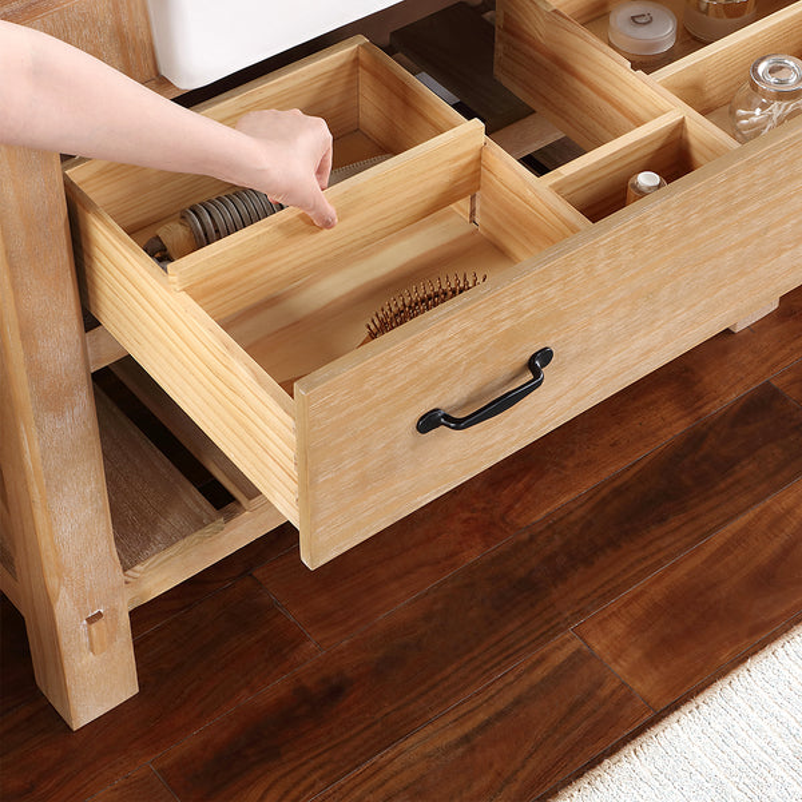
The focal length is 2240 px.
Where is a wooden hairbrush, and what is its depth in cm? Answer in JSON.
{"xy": [419, 301], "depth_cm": 191.5}
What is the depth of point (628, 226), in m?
1.785
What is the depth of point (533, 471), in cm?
237.3
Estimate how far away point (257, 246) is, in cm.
184.8
